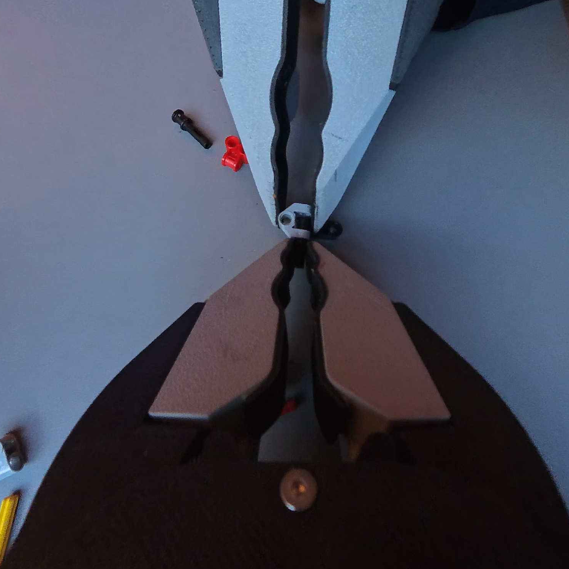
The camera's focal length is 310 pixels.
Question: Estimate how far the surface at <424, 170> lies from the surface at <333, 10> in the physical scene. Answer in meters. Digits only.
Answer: 0.095

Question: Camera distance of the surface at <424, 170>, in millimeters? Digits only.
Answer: 165

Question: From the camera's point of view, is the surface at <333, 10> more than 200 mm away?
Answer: no

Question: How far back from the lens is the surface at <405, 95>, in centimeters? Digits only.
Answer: 17.4

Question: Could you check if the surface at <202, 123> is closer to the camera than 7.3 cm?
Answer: no

